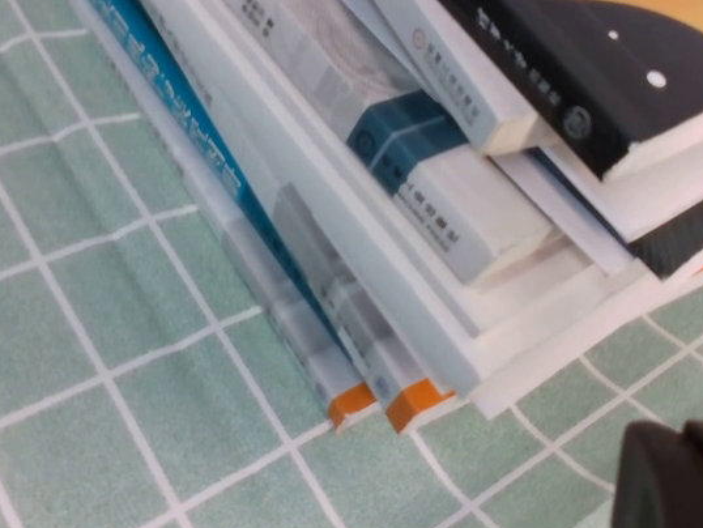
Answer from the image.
which is nearer, point x=251, y=63 or point x=311, y=335

point x=251, y=63

I want to know how far point x=490, y=239 is from the camera. Use inches.

6.7

How far is point x=216, y=16 from me, looking through this camera? Use inches.

7.9

How far from point x=311, y=335 is point x=251, y=63? Use inches.

3.2

camera to point x=435, y=242 distance pls
Use inches.

7.1

How far is point x=490, y=239 to point x=216, y=16? Use inches.

3.6

What's the depth of point x=294, y=131 in this frame? Use inches.

7.5

